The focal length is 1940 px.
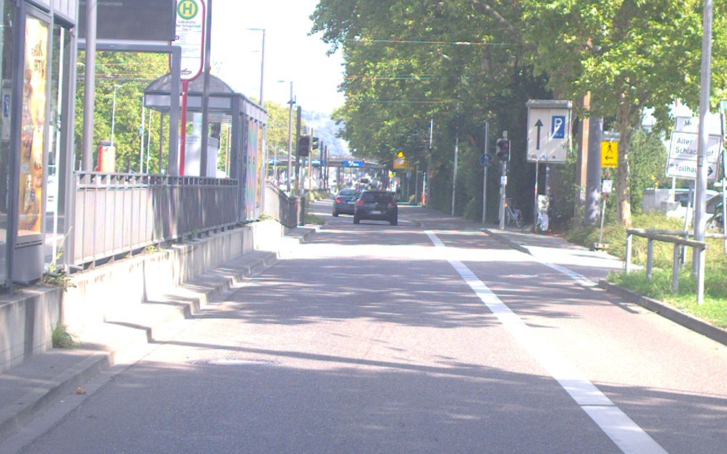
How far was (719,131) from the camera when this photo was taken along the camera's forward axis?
135ft

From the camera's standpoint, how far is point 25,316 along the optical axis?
546 inches

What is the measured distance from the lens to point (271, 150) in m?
41.4

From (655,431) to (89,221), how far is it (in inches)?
290

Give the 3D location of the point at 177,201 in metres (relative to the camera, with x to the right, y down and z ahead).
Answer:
(-2.36, -0.32, 24.58)

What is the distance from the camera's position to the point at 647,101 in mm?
48766

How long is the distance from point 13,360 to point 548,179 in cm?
6332

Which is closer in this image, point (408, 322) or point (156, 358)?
point (156, 358)

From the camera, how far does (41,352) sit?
14.5 metres

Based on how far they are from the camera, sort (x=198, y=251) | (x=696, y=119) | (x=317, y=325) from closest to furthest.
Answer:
1. (x=317, y=325)
2. (x=198, y=251)
3. (x=696, y=119)

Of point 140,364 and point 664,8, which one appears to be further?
point 664,8

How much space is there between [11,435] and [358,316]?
1031 centimetres

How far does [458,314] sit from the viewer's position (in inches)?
852

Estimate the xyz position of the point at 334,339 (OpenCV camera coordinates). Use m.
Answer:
(-0.27, 1.04, 18.05)

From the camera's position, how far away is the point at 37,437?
11030 mm

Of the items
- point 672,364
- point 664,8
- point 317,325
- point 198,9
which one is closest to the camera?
point 672,364

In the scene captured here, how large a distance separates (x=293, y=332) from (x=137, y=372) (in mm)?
4210

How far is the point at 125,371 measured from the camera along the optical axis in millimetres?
14757

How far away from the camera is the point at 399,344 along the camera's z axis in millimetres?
17468

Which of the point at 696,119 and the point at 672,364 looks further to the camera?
the point at 696,119

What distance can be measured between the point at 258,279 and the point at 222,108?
16.0ft

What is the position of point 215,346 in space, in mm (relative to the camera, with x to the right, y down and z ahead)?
(-1288, 1031, 16934)

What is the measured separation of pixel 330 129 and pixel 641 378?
2166 inches
